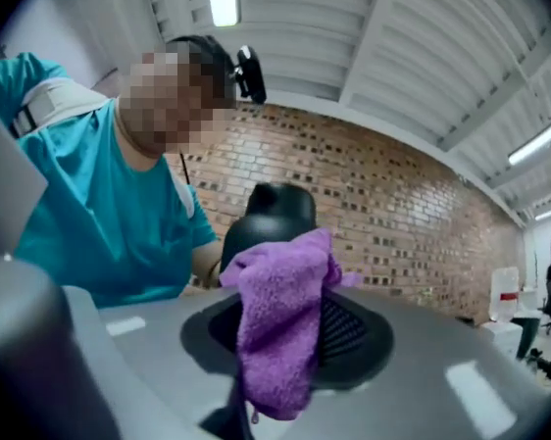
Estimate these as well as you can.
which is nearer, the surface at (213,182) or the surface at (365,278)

In the depth comparison of the surface at (213,182) and the surface at (365,278), the closer one is the surface at (365,278).

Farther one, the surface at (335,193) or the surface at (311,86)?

Out of the surface at (335,193) and the surface at (311,86), the one further from the camera is the surface at (311,86).

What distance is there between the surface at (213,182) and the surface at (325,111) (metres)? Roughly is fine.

The vector from the surface at (213,182) to the surface at (325,111) has a length of 1.10 m.

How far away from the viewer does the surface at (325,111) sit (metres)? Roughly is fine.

The distance between the lens and the surface at (325,111) is 1.05 m.

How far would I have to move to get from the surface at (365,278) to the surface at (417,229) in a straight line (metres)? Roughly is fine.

Measured in 3D, the distance from the surface at (365,278) to the surface at (417,229) is 0.56 m.

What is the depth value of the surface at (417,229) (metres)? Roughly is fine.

The camera sees the surface at (417,229) at a depth of 0.78 m.

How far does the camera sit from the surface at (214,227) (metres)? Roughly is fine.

From the viewpoint of this photo, the surface at (214,227) is 0.80 m away.

